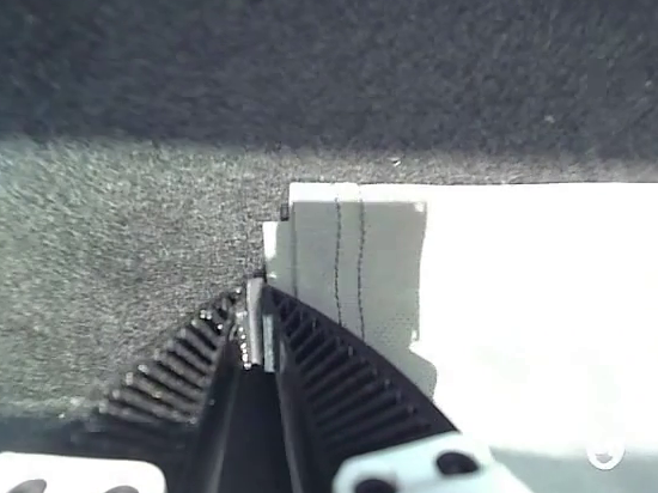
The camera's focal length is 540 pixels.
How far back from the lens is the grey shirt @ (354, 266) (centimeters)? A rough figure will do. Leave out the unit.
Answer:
15
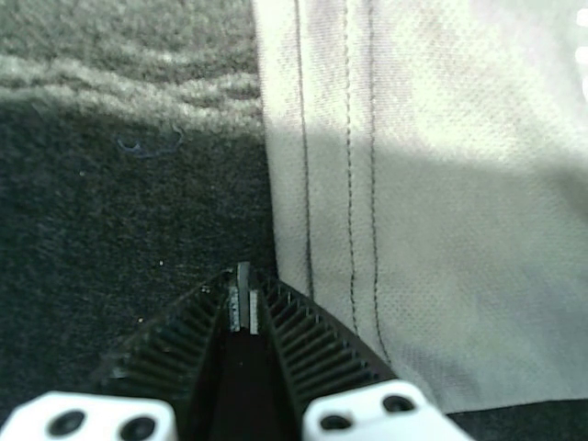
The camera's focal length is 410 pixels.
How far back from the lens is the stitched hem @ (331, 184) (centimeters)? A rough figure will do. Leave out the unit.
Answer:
12
